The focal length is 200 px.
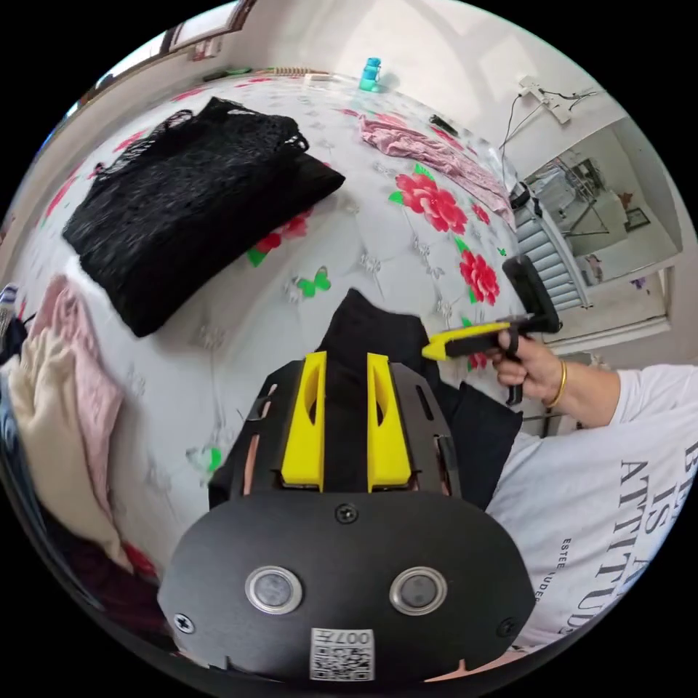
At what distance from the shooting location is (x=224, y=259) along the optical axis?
0.235 meters

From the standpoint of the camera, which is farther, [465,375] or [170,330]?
[465,375]

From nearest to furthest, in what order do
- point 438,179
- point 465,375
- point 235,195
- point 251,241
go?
point 235,195
point 251,241
point 465,375
point 438,179

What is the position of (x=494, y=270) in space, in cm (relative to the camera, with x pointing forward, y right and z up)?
(45.0, 39.0, 23.2)

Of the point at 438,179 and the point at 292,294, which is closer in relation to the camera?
the point at 292,294

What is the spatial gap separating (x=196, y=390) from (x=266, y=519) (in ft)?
0.811

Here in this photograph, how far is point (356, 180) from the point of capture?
0.361m

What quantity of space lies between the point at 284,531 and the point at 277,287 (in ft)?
0.937

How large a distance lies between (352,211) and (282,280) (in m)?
0.207

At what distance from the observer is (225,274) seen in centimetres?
25.1

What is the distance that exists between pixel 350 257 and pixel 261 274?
145 millimetres

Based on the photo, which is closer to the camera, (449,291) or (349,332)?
(349,332)

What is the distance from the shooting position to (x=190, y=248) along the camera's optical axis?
17.3cm

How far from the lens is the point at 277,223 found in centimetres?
27.2

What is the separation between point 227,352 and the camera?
23.8 centimetres

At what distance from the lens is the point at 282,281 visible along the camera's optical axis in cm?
27.5

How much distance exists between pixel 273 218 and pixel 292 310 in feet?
0.495

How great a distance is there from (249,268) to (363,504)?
31.3 centimetres

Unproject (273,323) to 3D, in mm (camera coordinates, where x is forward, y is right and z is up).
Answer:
(262, -106, 44)

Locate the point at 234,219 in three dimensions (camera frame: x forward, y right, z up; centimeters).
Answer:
(20.3, -15.1, 17.6)

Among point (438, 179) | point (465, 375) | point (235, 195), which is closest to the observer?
point (235, 195)

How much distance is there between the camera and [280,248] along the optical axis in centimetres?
28.2

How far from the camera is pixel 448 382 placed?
0.333m
